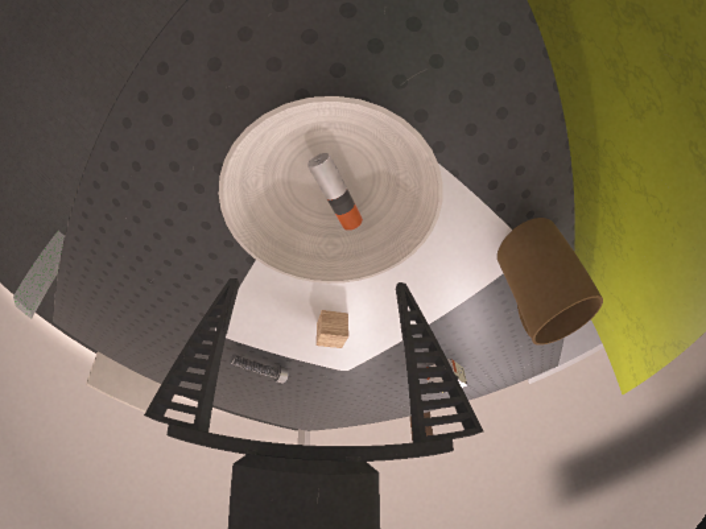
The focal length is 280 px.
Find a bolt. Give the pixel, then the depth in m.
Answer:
(260, 367), 0.463 m

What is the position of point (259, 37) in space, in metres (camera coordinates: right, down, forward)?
(-0.059, -0.146, 0.131)

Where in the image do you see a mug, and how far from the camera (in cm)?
[546, 281], 21.4 cm

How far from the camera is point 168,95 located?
5.88 inches

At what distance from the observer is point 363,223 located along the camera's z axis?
0.242m

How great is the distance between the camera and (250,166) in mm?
181

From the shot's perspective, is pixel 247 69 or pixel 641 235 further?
pixel 641 235

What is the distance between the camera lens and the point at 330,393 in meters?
0.635

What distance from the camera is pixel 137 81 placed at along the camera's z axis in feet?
0.440

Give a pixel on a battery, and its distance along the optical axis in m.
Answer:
[335,190], 0.200 m

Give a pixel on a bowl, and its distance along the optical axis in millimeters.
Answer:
[297, 210], 233 millimeters

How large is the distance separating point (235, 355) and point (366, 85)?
1.482 feet

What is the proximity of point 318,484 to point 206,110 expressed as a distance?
0.226 m

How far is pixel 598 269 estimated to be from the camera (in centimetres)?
54.3

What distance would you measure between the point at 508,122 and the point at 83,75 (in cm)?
143.2

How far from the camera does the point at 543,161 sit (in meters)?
0.205

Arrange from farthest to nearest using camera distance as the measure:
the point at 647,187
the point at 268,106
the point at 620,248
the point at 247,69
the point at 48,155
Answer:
1. the point at 48,155
2. the point at 620,248
3. the point at 647,187
4. the point at 268,106
5. the point at 247,69

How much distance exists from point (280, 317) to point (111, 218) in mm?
250

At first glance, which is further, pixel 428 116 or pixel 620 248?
pixel 620 248

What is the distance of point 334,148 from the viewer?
19.4 cm

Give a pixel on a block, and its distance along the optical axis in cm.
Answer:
(331,329), 33.9 cm

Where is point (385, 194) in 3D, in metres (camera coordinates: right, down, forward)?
(0.027, -0.057, 0.222)
